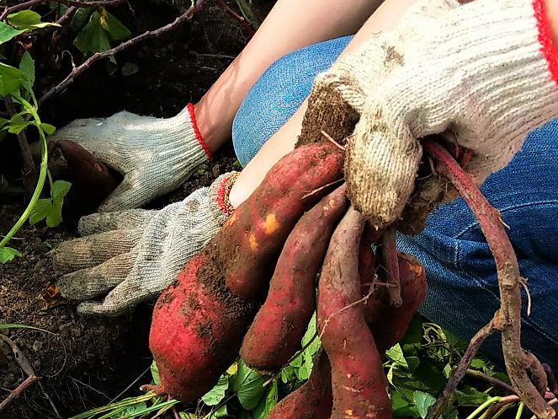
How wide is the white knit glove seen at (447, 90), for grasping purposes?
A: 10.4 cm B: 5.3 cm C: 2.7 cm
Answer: A
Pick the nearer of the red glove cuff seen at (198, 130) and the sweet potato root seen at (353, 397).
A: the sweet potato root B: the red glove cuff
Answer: A
